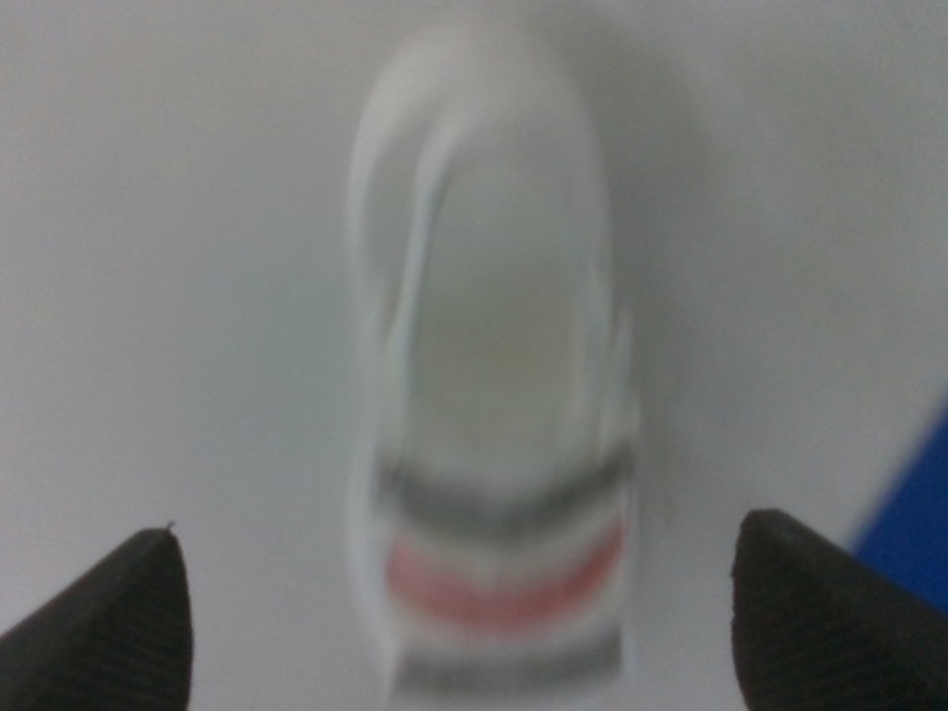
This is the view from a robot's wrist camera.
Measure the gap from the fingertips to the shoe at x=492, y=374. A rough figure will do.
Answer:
Approximately 0.06 m
